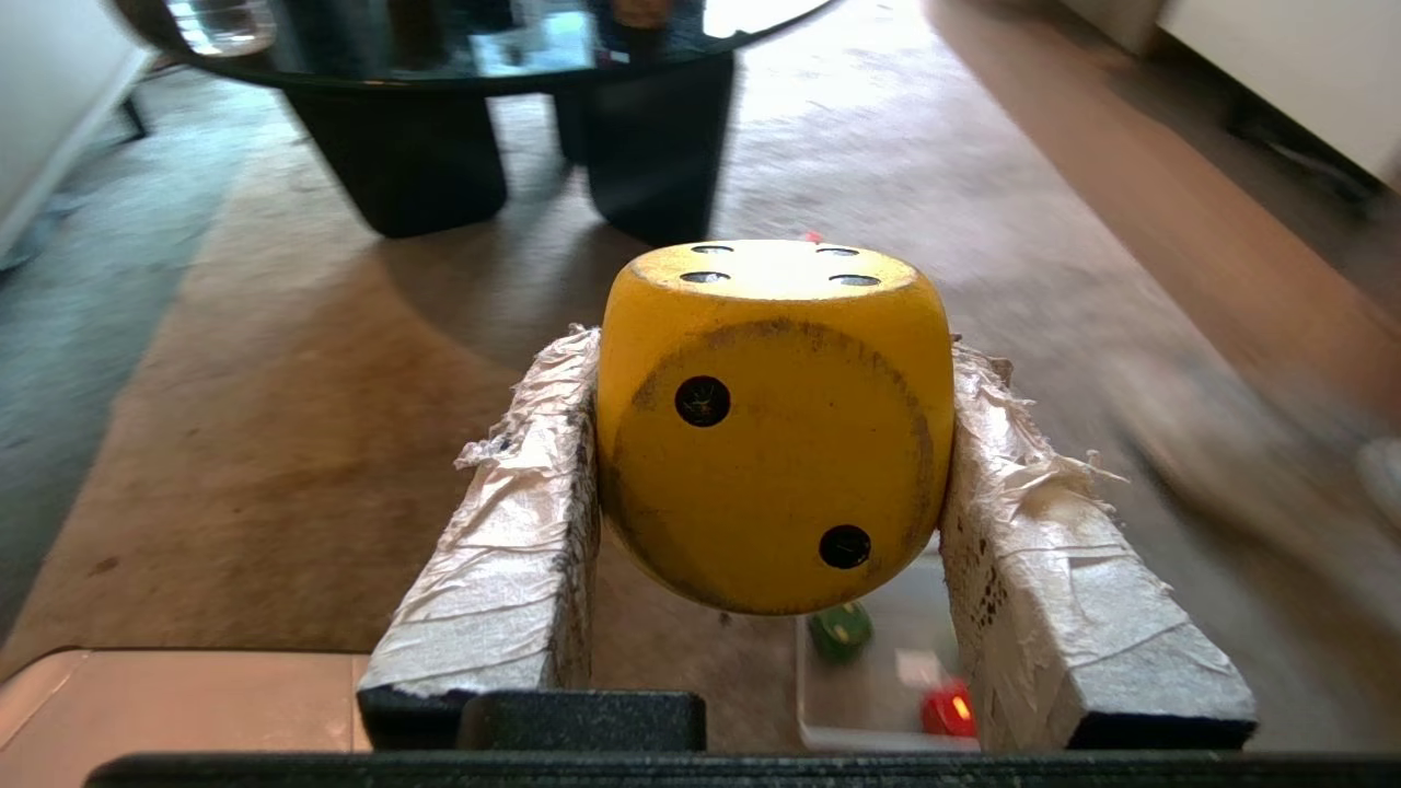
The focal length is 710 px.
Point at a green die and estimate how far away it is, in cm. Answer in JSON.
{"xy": [840, 630], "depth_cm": 70.3}
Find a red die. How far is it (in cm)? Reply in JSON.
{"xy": [947, 710], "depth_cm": 67.6}
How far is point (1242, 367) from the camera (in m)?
0.97
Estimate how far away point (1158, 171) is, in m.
1.31
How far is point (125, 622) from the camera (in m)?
0.75
